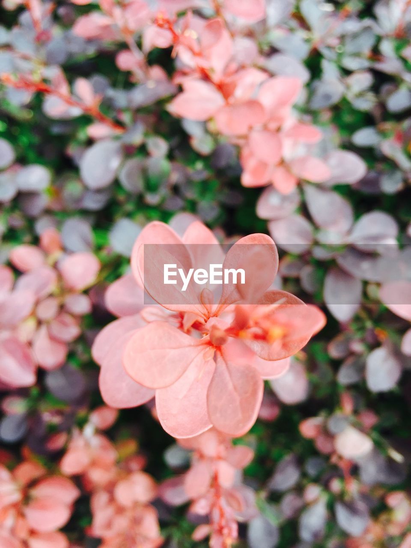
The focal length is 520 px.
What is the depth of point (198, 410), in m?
0.12
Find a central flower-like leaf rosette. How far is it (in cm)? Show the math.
Pixel: (205, 333)
Opposite edges: (159, 418), (262, 234)
Apparent size = sqrt((262 - 159)^2 + (418 - 234)^2) = 211 px
Actual size ≈ 4.5 cm
Depth = focal length * actual size / apparent size = 520 * 4.5 / 211 = 11.1 cm
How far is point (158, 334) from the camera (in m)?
0.11
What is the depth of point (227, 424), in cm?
10.2
